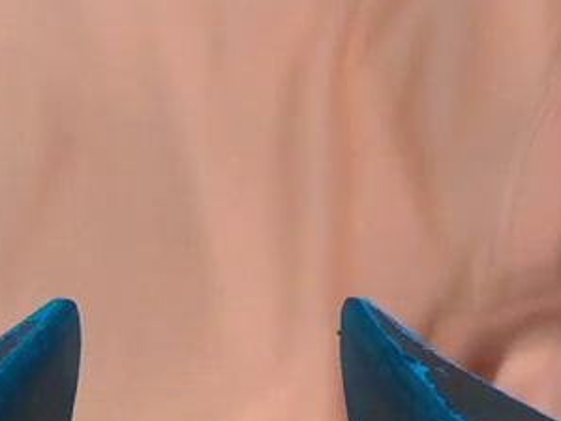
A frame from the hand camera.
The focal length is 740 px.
How far into the scene is the spot at pixel x=72, y=61, counting from the camera, in mm?

309

Which object has the greater depth, the spot at pixel x=36, y=333 or the spot at pixel x=27, y=162?

spot at pixel x=27, y=162

the camera and the spot at pixel x=278, y=179 less than 700 millimetres apart? (Y/N)

Y

What's the distance between the spot at pixel x=72, y=61 and the spot at pixel x=272, y=388, in mm?

163

What distance separates the spot at pixel x=533, y=241 from the spot at pixel x=278, y=179, in mm?

106

camera to the spot at pixel x=272, y=388 distance pls
[mm]

309

